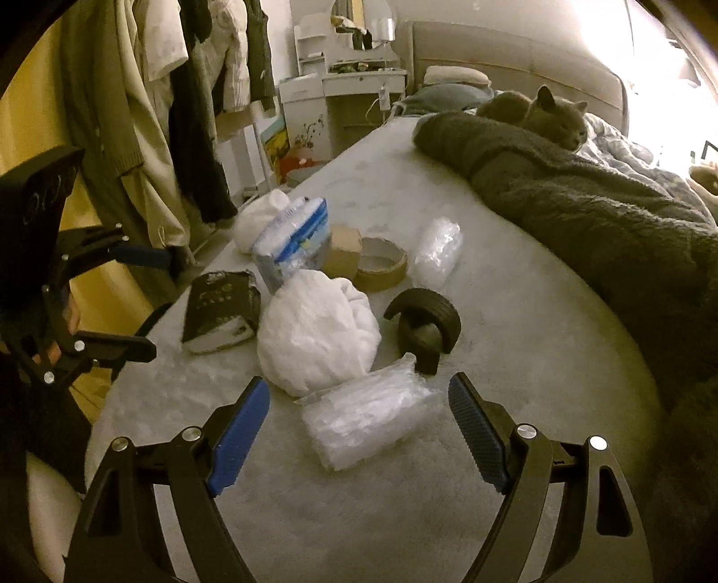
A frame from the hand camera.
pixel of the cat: (539, 112)
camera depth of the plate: no plate in view
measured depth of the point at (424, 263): 181 millimetres
